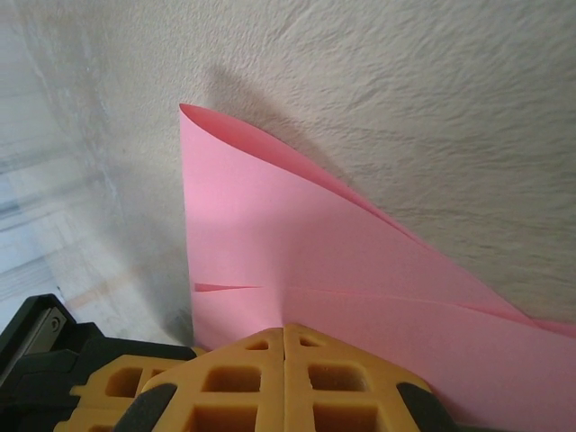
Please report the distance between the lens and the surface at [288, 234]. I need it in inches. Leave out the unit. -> 3.0
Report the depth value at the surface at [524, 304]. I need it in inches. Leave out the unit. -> 1.8
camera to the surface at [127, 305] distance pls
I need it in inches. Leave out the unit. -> 9.5
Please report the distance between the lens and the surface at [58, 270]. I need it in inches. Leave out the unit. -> 20.9
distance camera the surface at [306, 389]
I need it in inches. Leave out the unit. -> 2.4
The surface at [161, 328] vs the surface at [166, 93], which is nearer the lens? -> surface at [166, 93]
